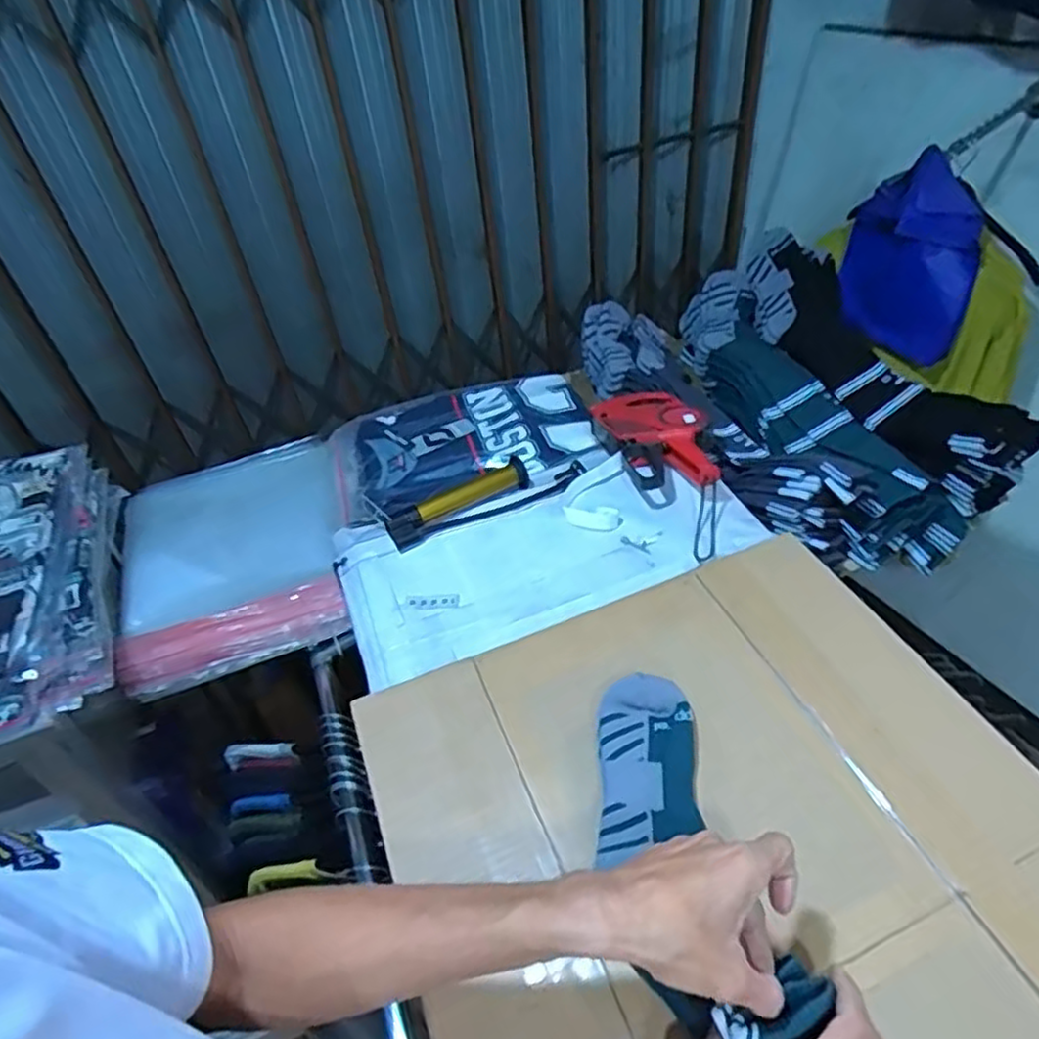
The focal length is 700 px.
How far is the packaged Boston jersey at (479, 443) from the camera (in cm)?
100.3
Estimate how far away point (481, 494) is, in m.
0.85
